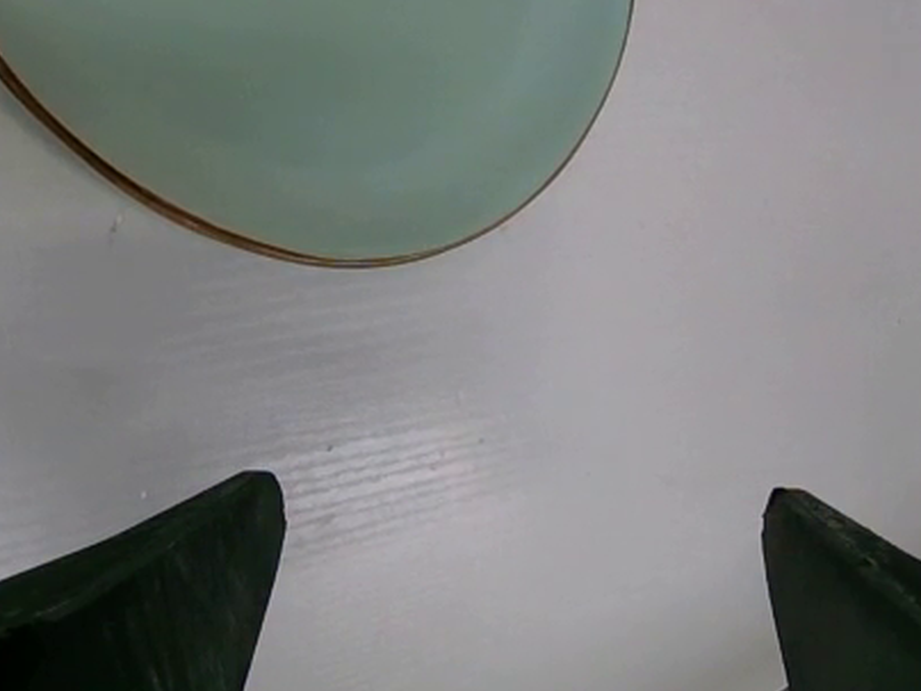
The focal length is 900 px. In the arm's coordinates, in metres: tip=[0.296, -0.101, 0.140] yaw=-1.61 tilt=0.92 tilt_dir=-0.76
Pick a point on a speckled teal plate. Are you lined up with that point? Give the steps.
Speckled teal plate: pixel (333, 53)
Where the gripper would land if lowered vertically: (224, 373)
Offset right in the image ≈ 0.034 m
Offset up in the image ≈ 0.085 m
Image right, in the arm's axes = (cos(yaw), sin(yaw)) = (cos(-1.61), sin(-1.61)) = (-0.039, -0.999)
Image up, in the arm's axes = (-sin(yaw), cos(yaw)) = (0.999, -0.039)
Move = offset right · image right + offset up · image up = 0.034 · (-0.039, -0.999) + 0.085 · (0.999, -0.039) = (0.084, -0.037) m
Target = tip + move = (0.296, -0.101) + (0.084, -0.037) = (0.380, -0.138) m
Length of the move = √(0.084² + (-0.037)²) = 0.092 m
Lined up (within 0.02 m)? 0.092 ≥ 0.02, so no
